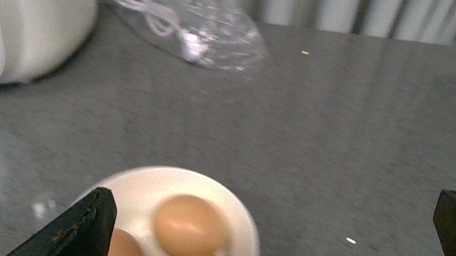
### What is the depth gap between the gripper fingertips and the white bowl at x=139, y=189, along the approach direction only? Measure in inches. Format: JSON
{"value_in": 5}

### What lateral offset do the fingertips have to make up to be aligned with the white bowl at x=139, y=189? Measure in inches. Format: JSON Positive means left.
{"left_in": 3}

